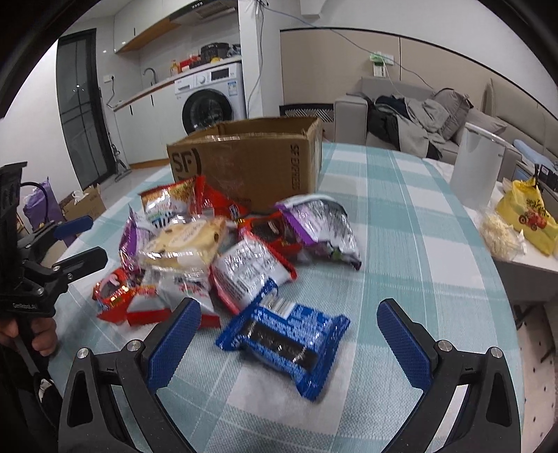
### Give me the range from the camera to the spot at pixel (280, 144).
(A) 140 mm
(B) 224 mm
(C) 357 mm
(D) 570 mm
(B)

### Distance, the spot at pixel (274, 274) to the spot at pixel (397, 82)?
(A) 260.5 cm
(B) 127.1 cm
(A)

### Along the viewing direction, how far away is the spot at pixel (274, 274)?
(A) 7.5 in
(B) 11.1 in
(A)

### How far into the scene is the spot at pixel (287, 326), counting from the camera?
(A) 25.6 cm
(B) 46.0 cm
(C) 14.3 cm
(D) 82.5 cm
(C)

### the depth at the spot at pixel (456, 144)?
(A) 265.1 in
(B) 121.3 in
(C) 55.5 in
(C)

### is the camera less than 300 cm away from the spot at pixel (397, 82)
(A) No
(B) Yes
(B)

